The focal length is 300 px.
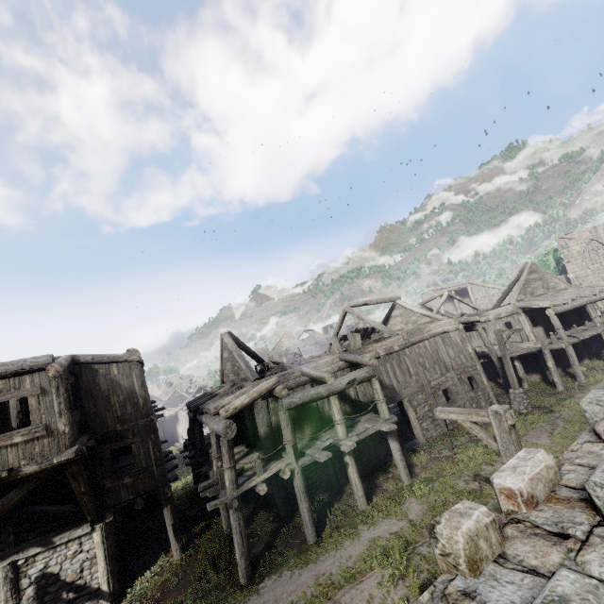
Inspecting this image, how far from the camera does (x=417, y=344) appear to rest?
718 inches

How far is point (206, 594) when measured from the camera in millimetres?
9617

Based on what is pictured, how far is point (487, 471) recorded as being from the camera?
11.9 meters

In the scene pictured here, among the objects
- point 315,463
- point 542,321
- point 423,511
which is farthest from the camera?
point 542,321

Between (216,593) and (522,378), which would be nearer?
(216,593)

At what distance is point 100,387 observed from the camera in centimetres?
1190

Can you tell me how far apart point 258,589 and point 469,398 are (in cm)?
1517

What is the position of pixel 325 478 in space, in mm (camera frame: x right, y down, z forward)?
(1038, 7947, 13562)

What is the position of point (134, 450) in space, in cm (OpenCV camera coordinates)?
(-657, 583, 1184)

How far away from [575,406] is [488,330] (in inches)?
432

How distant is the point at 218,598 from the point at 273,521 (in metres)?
3.64

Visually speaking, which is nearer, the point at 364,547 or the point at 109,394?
the point at 364,547

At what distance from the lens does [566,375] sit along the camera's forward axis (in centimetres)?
2233

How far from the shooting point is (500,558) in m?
1.88

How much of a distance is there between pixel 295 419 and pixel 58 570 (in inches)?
369

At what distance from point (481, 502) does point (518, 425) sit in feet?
20.7

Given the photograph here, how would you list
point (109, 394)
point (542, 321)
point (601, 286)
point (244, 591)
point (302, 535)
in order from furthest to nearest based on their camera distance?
point (601, 286) → point (542, 321) → point (109, 394) → point (302, 535) → point (244, 591)

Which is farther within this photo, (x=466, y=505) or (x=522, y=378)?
(x=522, y=378)

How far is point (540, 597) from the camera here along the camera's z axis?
1489 millimetres

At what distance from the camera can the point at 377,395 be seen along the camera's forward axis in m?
13.5

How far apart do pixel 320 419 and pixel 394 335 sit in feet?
23.8

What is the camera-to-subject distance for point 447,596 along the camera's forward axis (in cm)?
171

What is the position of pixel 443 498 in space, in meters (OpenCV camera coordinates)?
(5.06, 7.05, 10.82)
